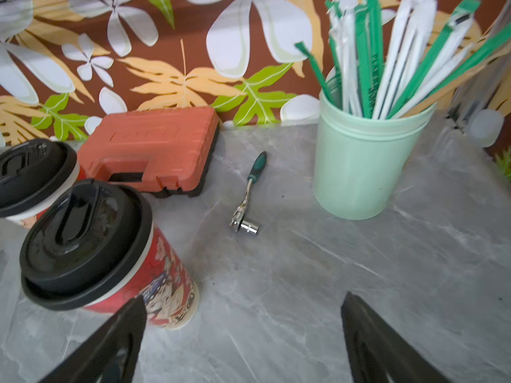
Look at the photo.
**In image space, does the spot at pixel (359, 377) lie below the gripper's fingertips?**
Yes.

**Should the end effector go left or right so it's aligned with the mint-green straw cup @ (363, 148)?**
Right, no doubt.

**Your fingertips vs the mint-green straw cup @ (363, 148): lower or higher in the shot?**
In the shot, the fingertips appear lower than the mint-green straw cup @ (363, 148).

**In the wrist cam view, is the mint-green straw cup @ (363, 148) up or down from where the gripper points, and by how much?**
0.6 inches up in the wrist view.

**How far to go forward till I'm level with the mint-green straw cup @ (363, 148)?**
Looks like 6.1 inches.

